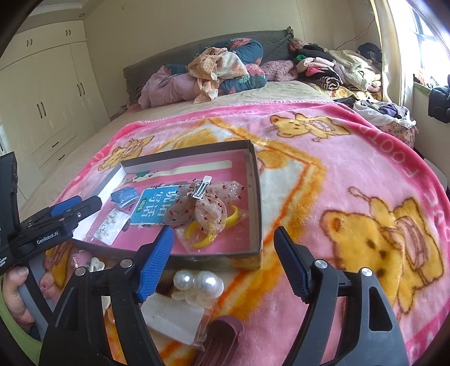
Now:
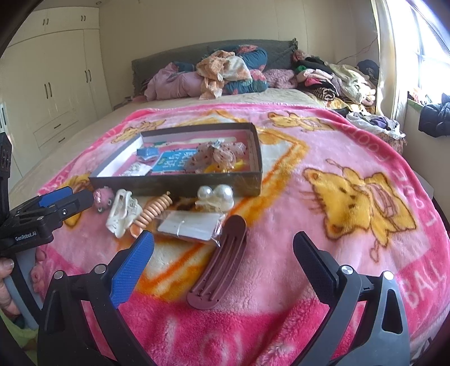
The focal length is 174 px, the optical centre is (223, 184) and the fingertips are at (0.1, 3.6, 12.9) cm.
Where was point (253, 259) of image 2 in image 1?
[246, 360]
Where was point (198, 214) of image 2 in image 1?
[178, 306]
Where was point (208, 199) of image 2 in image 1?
[187, 290]
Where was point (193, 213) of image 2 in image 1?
[172, 302]
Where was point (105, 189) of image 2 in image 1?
[81, 253]
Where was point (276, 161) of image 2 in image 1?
[285, 199]
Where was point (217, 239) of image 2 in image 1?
[201, 344]
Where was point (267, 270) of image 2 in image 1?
out of view
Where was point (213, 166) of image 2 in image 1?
[196, 226]
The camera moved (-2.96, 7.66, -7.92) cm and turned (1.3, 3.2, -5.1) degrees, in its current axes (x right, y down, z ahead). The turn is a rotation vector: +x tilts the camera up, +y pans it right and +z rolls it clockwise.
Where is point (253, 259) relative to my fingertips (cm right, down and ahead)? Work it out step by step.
Match in image 1: (246, 360)
Lens distortion: too large to triangulate
Depth by eye ≈ 16.3 cm
Right of the camera ≈ 3.1 cm
Down from the camera ≈ 7.6 cm
Offset = (right, down, depth) - fingertips = (3.1, 7.6, 16.3) - (0.1, 3.6, 12.9) = (3.0, 4.0, 3.4) cm
Between the fingers? no
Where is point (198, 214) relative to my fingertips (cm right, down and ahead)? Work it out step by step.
Match in image 1: (178, 306)
Lens distortion: too large to triangulate
Depth by eye ≈ 20.1 cm
Right of the camera = (x - centre x) × depth / focal length = (198 - 223) × 20.1 / 174 = -2.9 cm
Down from the camera = (y - centre y) × depth / focal length = (214 - 184) × 20.1 / 174 = 3.5 cm
Offset = (right, down, depth) - fingertips = (-2.9, 3.5, 20.1) - (0.1, 3.6, 12.9) = (-3.0, -0.1, 7.2) cm
Between the fingers? no
